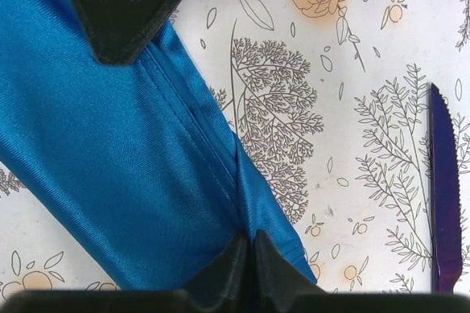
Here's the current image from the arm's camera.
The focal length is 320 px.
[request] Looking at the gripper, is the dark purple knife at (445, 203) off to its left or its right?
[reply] Should be right.
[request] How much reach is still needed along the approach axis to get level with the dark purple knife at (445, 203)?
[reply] Roughly 3.3cm ahead of the tips.
